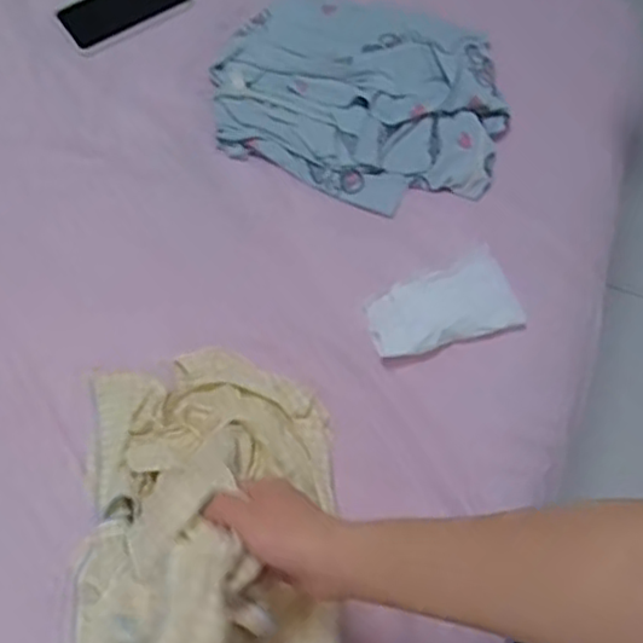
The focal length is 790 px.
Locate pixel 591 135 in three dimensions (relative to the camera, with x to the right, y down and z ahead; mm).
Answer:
(453, -311, 1307)

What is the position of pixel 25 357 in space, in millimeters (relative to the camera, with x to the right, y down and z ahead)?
(-293, 35, 783)

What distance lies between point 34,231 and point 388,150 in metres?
0.39

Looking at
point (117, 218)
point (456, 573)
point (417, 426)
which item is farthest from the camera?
point (117, 218)

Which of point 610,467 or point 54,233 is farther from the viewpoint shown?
point 610,467

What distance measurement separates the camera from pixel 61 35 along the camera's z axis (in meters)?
0.91

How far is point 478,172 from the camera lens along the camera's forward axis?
82.9 cm

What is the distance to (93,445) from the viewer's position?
2.469 feet

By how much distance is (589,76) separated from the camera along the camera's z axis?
48.15 inches

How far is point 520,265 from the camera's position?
0.82 meters

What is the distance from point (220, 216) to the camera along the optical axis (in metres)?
0.82

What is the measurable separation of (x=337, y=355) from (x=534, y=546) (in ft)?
1.30

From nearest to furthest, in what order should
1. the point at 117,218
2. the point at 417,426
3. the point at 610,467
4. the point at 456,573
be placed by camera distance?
the point at 456,573, the point at 417,426, the point at 117,218, the point at 610,467

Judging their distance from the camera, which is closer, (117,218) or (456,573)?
(456,573)

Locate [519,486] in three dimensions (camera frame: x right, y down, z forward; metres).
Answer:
(0.193, 0.161, 0.770)

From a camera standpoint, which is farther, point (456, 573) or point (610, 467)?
point (610, 467)

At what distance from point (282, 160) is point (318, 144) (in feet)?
0.14

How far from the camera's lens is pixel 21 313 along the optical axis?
79.8 centimetres

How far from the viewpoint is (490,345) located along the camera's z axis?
2.561 feet

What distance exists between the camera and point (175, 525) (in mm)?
523

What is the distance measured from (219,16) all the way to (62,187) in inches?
11.59

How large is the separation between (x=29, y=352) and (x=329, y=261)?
0.31 m

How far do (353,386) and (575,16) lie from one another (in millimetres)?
745
